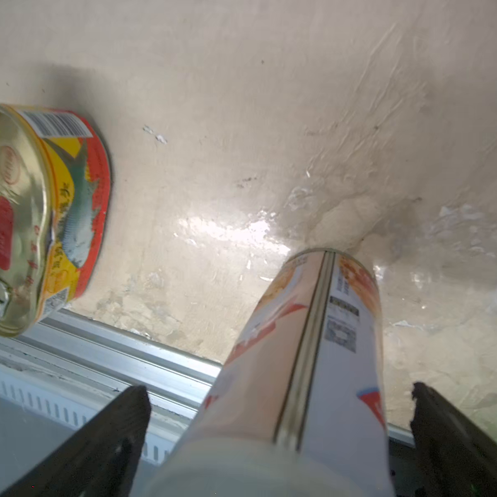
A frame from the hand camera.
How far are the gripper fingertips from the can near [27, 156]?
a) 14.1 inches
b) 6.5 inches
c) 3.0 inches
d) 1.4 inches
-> b) 6.5 inches
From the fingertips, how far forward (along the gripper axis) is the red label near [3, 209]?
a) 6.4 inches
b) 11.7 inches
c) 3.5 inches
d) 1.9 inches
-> c) 3.5 inches
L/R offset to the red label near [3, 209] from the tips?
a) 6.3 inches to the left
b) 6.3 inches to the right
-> a) 6.3 inches to the left
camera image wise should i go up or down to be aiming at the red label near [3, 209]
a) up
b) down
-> a) up
